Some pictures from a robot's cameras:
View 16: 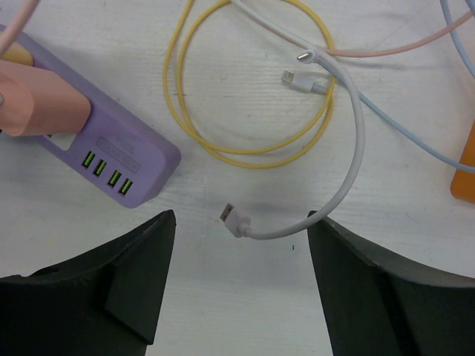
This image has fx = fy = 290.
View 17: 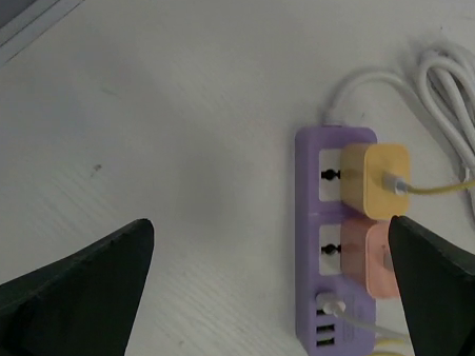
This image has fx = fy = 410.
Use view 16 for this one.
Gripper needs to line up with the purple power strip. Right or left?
Left
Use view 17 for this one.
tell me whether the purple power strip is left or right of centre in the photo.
Right
